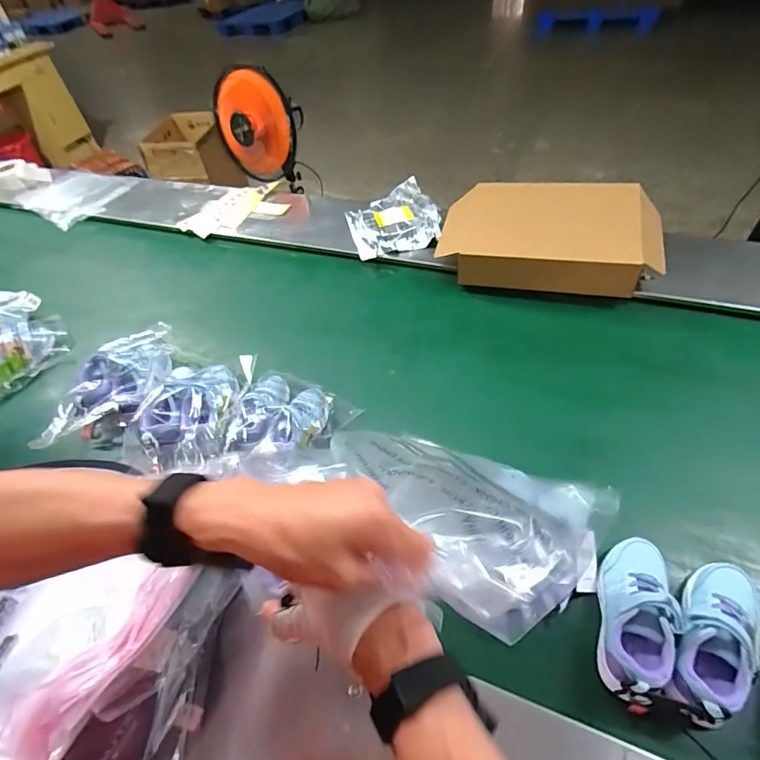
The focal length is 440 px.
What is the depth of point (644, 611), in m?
0.493
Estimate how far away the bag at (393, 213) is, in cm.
110.6
